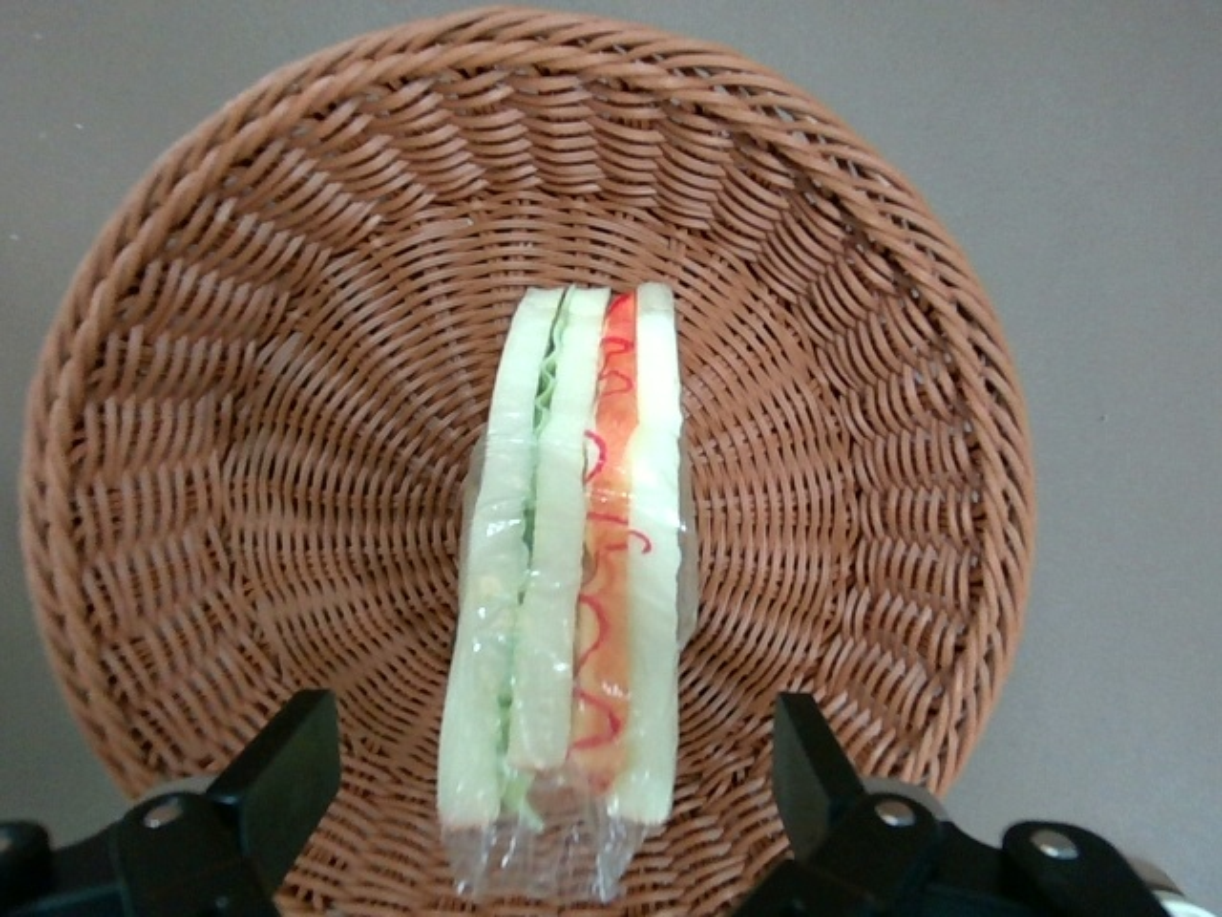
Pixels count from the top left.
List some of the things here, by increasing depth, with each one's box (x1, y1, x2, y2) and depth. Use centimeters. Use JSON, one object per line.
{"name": "wrapped sandwich", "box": [437, 283, 695, 900], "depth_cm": 14.9}
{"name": "brown wicker basket", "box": [23, 10, 1033, 915], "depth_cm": 24.8}

